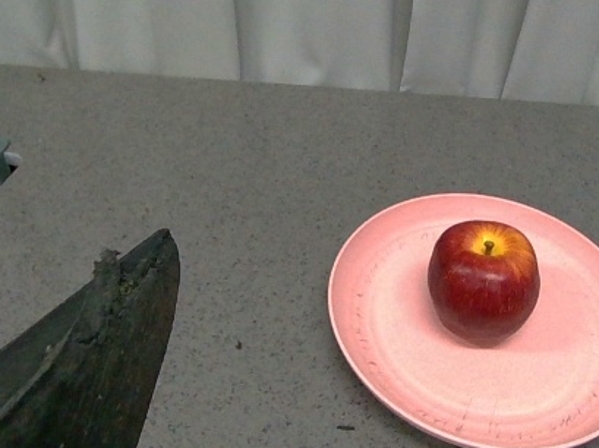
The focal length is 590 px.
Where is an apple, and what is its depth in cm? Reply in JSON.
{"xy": [482, 265], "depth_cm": 38.4}
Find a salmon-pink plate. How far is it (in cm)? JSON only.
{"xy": [541, 393], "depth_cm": 38.6}
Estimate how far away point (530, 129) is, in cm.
67.5
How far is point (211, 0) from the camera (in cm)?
68.4
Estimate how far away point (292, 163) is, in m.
0.596
